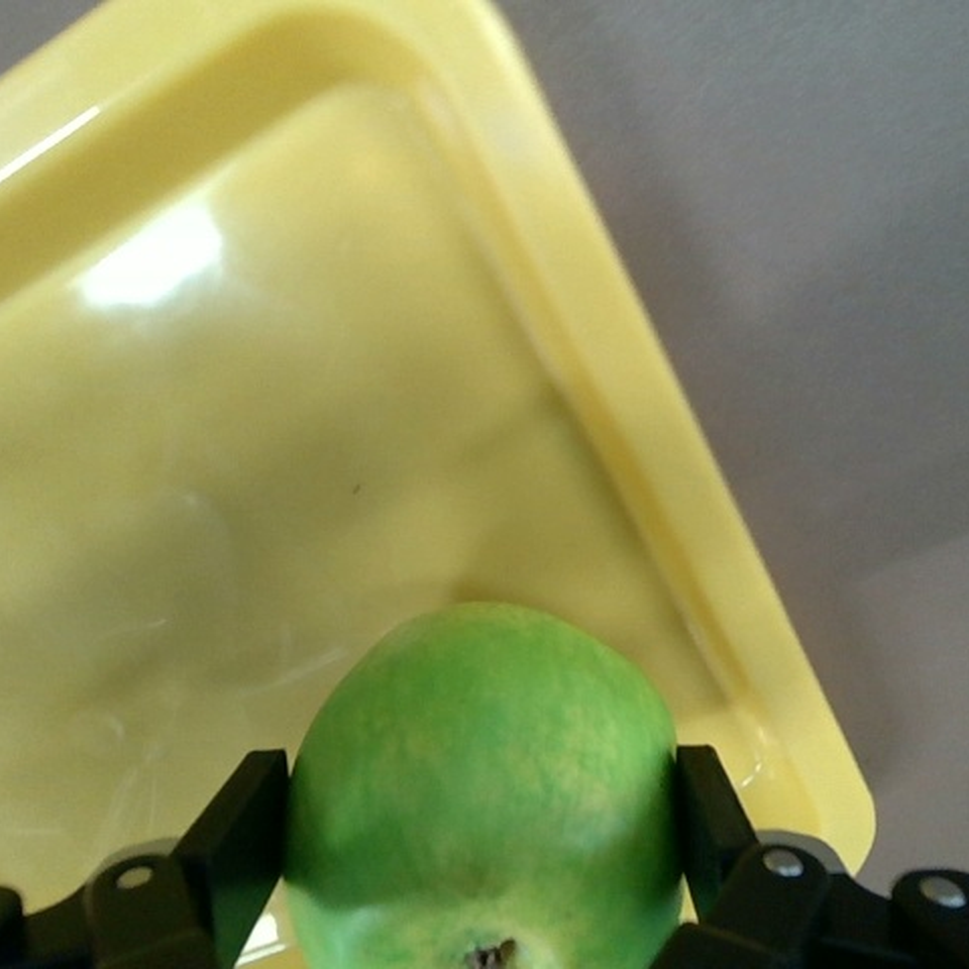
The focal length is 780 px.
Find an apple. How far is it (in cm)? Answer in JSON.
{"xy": [483, 786], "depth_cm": 12.4}
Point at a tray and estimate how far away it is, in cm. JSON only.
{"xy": [186, 467], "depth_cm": 18.4}
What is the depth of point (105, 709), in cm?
21.8
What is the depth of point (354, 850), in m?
0.123
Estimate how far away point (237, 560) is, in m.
0.195
